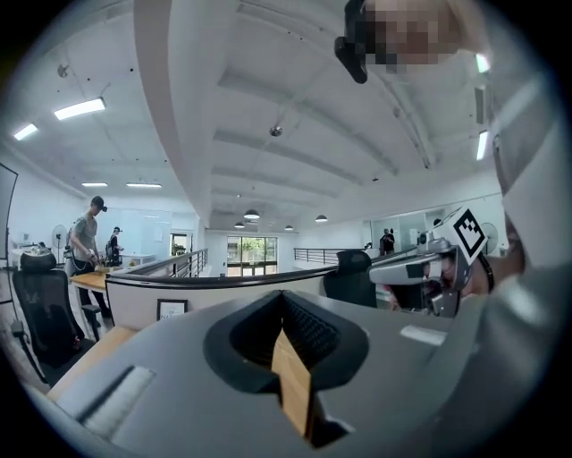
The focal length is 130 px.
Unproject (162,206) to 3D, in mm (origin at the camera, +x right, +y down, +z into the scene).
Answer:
(-4373, -748, 3934)

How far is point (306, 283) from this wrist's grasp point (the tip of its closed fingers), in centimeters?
82.4

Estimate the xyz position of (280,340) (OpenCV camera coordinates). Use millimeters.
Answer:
(-10, 544, 532)

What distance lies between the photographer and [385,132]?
91.04 inches

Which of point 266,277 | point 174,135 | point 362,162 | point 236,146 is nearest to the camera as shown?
point 266,277

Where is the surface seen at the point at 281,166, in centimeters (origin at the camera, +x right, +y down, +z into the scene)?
(-0.8, -190.4, 407.3)

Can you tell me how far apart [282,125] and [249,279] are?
3.074m

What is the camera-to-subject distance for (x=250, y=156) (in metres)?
3.554

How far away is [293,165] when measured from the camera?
4.040 metres

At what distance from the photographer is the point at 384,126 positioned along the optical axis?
214.0 centimetres

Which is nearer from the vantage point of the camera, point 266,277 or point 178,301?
point 178,301

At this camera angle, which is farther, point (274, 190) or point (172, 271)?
point (274, 190)

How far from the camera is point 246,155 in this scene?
3.455m

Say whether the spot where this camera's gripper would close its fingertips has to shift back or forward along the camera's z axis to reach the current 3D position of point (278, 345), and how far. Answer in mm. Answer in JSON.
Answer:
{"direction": "forward", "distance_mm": 383}

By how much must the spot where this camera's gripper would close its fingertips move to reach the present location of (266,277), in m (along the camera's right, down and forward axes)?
(-0.104, 0.264, 0.693)

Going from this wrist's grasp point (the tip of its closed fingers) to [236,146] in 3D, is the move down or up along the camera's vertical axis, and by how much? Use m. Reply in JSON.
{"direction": "up", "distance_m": 2.133}

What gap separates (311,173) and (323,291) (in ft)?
13.941

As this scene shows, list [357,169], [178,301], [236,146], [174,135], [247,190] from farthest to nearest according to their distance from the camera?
[247,190]
[357,169]
[236,146]
[174,135]
[178,301]

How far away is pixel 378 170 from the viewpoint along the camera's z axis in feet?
13.055

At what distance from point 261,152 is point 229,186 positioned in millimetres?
2122

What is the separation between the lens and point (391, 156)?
10.163ft

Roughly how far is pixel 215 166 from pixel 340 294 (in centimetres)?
451.8

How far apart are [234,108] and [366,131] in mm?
2893

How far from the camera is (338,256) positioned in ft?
3.124

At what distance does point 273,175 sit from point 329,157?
1.948 m

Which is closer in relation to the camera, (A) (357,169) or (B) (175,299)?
(B) (175,299)

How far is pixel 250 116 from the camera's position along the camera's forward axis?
7.510 feet
